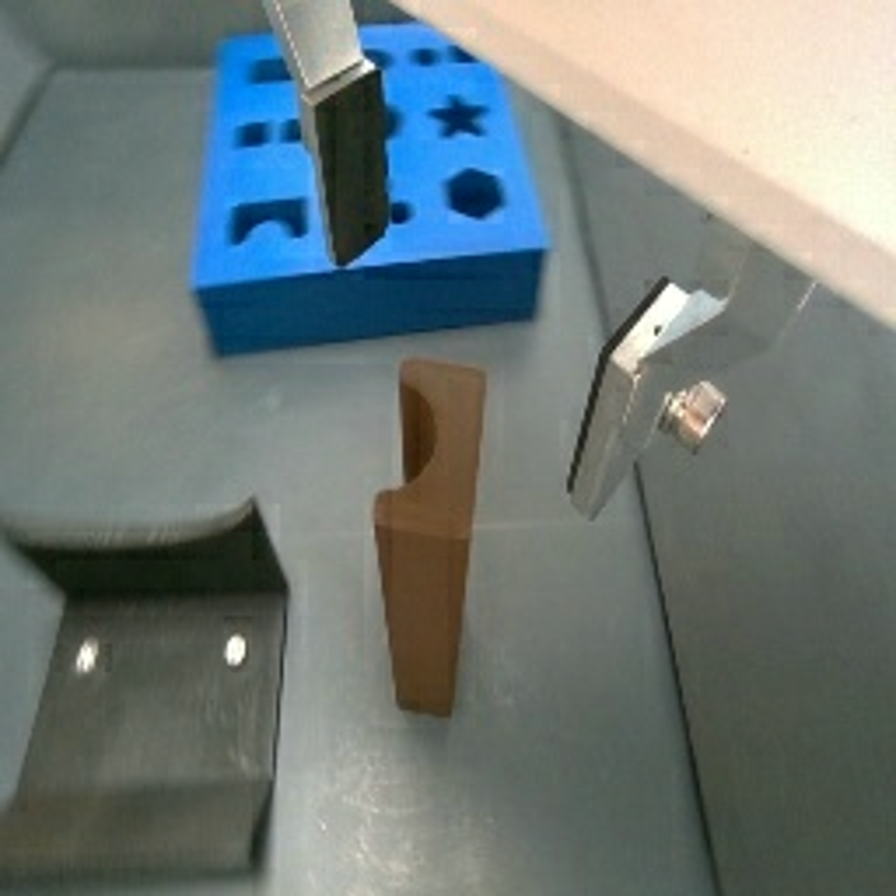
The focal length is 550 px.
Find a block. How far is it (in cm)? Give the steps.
Location: (425, 526)
Endpoints: (376, 532), (470, 542)
Apparent span = √((470 − 376)² + (542 − 532)²) = 95 px
True span ≈ 2.7 cm
Distance = focal length × true span ÷ apparent span = 550 × 2.7 ÷ 95 = 15.6 cm
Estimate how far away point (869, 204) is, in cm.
6.0
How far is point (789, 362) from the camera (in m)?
0.280
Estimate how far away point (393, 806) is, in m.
0.259
